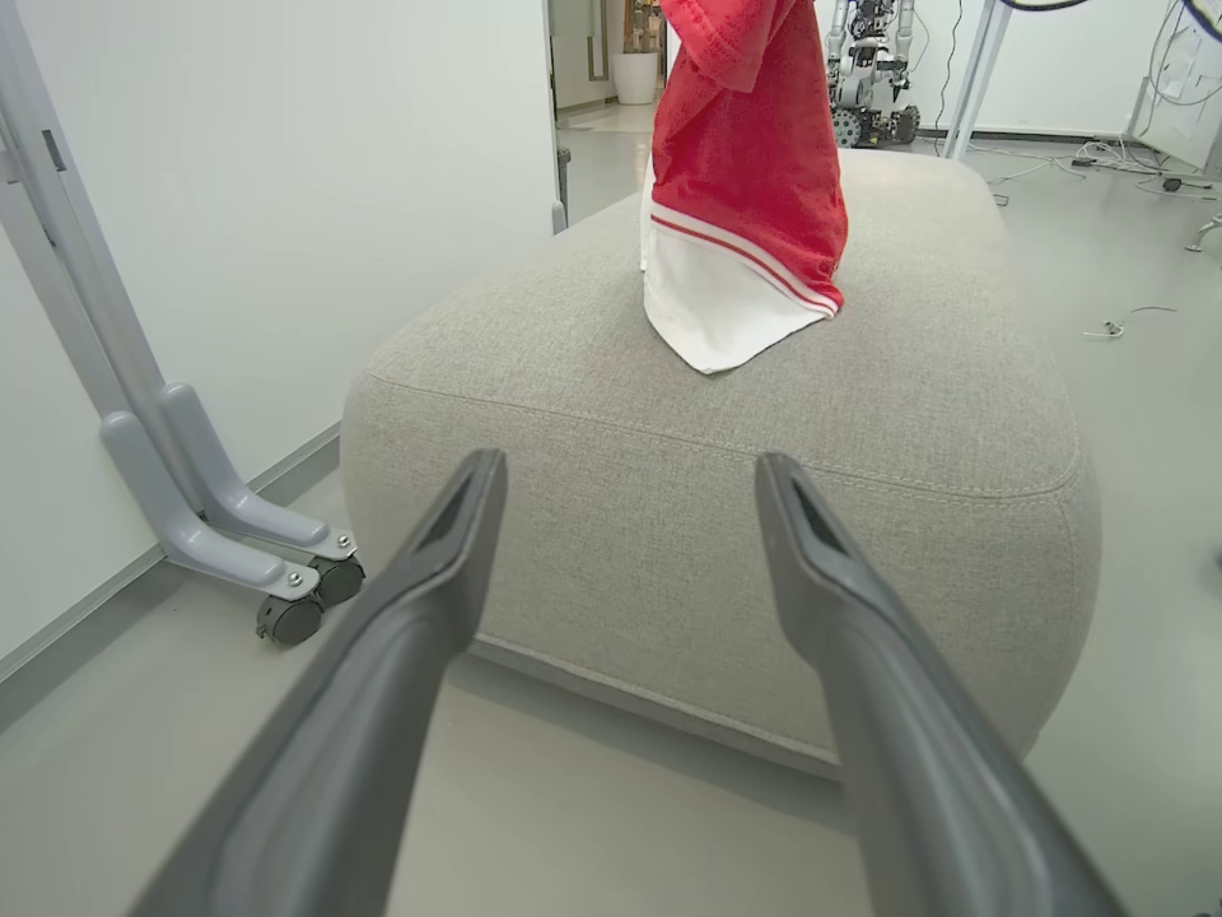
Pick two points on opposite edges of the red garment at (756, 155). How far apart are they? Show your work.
Real size ≈ 12.4 cm
Edge pixels: (653, 155), (836, 155)
Apparent size = 836 - 653 = 183 px
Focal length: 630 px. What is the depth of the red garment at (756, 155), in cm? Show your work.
Depth = focal length · real size / apparent size = 630 · 12.4 / 183 = 42.7 cm
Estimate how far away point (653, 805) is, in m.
0.521
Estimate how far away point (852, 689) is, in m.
0.073
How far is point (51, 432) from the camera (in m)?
0.573
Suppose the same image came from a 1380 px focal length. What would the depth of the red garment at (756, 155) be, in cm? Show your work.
Depth = focal length · real size / apparent size = 1380 · 12.4 / 183 = 93.5 cm
